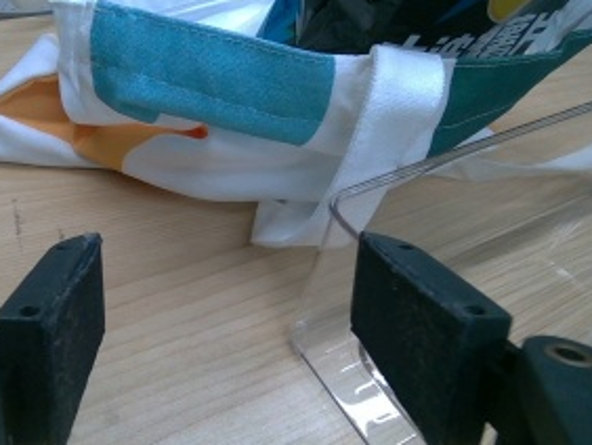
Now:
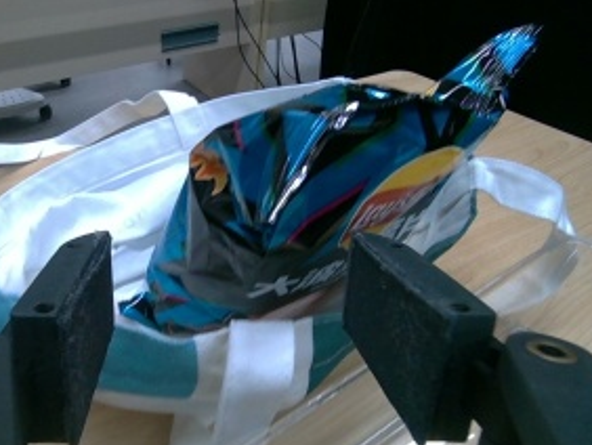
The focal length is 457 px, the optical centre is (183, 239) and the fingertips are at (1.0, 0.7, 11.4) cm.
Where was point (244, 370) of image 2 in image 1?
[392, 83]
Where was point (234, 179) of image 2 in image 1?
out of view
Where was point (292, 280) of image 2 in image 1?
[420, 47]
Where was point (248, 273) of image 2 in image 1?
[380, 21]
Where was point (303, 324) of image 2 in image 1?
[448, 62]
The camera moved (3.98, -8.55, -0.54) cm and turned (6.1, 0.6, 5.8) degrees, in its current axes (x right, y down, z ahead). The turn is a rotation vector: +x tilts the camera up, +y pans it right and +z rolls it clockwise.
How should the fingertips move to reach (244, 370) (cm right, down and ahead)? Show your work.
In image 1: (392, 83)
Lens distortion: small
Without the rotation = (392, 83) rotated by (-6.1, -0.6, -5.8) degrees = (366, 117)
Disparity in y = 117 − 370 = -253 px
Pixels from centre = 117 − 239 = -122 px
Depth = (focal length × move down − pixels from centre × move ahead) / disparity = (457 × (-8.55) − (-122) × (-0.54)) / (-253) = (-3907.35 − 65.88) / (-253) = -3973.23 / (-253) = 15.7 cm
Right of the camera = (x − centre x) × depth / focal length = (244 − 183) × 15.7 / 457 = 2.1 cm
Down from the camera = (y − centre y) × depth / focal length = (370 − 239) × 15.7 / 457 = 4.5 cm
From the fingertips = (right, down, depth) − fingertips = (2.1, 4.5, 15.7) − (1.0, 0.7, 11.4) = (1.1, 3.8, 4.3) cm
Between the fingers? no
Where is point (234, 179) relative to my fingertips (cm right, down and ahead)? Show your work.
In image 1: out of view, so can't triangulate
Estimated depth ≈ 17.9 cm
Right of the camera = (x − centre x) × depth / focal length = (234 − 183) × 17.9 / 457 = 2.0 cm
Down from the camera = (y − centre y) × depth / focal length = (179 − 239) × 17.9 / 457 = -2.4 cm
From the fingertips = (right, down, depth) − fingertips = (2.0, -2.4, 17.9) − (1.0, 0.7, 11.4) = (1.0, -3.1, 6.5) cm
Between the fingers? no
